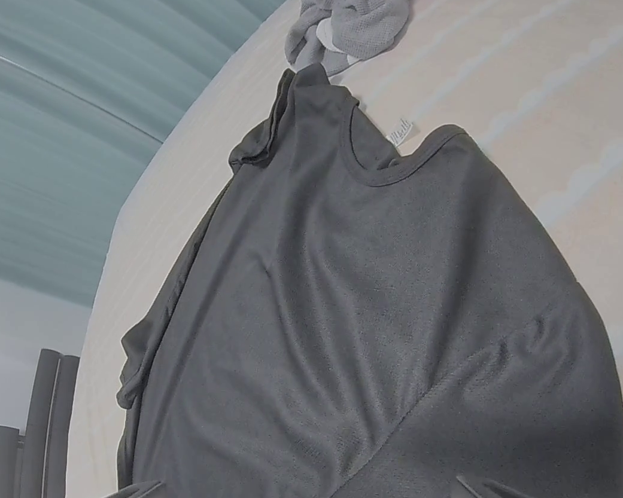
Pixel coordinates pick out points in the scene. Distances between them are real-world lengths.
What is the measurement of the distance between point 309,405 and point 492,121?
244 mm

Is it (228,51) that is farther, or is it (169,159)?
(228,51)

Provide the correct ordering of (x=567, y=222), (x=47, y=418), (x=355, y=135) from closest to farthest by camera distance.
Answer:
(x=567, y=222)
(x=355, y=135)
(x=47, y=418)

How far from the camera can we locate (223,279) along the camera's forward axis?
351 millimetres

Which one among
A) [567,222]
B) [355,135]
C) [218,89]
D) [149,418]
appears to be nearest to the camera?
[567,222]

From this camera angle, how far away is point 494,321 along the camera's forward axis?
0.467 feet

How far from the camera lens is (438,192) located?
0.636 feet

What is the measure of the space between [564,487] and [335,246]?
0.210 meters

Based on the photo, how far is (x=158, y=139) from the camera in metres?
1.593

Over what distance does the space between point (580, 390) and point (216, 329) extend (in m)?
0.307

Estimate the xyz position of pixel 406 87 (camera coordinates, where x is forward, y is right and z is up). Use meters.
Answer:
(0.295, 0.091, 0.162)

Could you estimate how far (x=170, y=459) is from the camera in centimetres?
26.8

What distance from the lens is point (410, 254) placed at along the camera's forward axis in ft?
0.631

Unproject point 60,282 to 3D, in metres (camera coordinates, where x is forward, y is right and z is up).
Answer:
(2.011, -1.956, -0.153)

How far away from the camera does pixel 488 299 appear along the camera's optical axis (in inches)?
5.92

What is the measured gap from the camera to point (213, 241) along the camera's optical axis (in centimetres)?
41.9

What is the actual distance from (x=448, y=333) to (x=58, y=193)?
7.146 feet

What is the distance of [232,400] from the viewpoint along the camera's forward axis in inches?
9.69

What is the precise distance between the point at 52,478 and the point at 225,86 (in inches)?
93.48

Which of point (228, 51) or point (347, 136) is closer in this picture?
point (347, 136)

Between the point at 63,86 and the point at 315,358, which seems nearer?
the point at 315,358

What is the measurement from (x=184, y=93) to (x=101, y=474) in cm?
162.6

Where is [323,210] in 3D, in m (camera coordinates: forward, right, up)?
(0.280, 0.011, 0.034)
